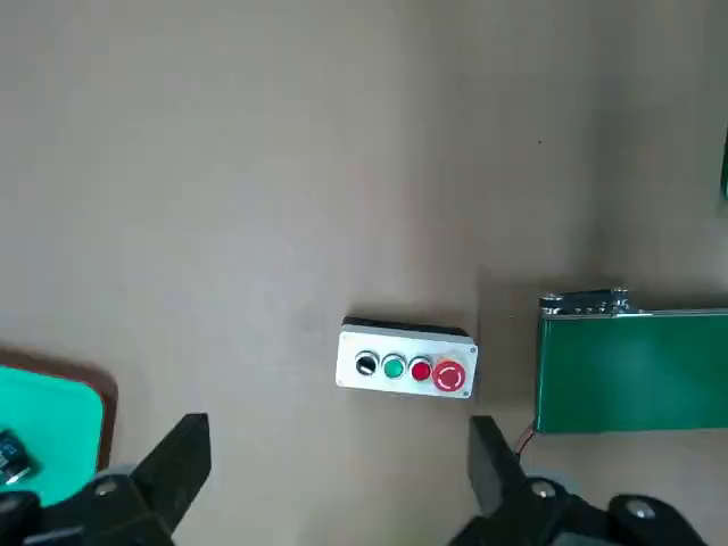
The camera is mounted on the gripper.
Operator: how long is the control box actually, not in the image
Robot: 17.0 cm
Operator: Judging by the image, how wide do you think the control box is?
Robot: 9.0 cm
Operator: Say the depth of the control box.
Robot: 53.2 cm
